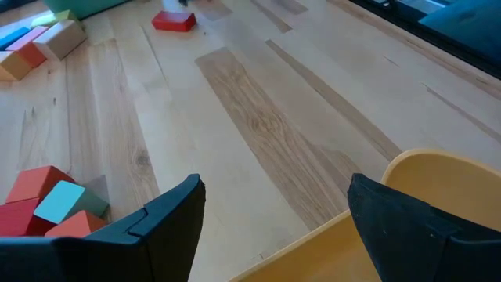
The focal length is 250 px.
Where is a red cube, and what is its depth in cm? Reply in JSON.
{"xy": [169, 20], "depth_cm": 37.8}
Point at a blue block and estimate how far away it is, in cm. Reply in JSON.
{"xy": [70, 199], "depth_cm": 19.2}
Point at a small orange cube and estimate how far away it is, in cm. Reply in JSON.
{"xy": [84, 222], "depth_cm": 17.9}
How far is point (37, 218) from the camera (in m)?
0.19
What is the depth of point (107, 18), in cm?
44.6
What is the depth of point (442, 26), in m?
0.30
